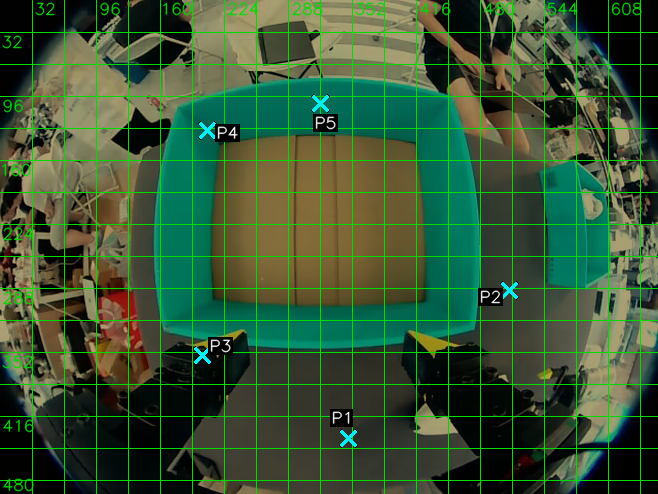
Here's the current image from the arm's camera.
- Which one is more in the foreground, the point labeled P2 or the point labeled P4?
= point labeled P4
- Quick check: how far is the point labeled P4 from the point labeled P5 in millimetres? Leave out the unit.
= 188
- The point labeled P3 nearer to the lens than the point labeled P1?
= Yes
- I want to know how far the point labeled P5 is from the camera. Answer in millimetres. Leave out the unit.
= 244
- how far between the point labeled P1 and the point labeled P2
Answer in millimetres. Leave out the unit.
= 474
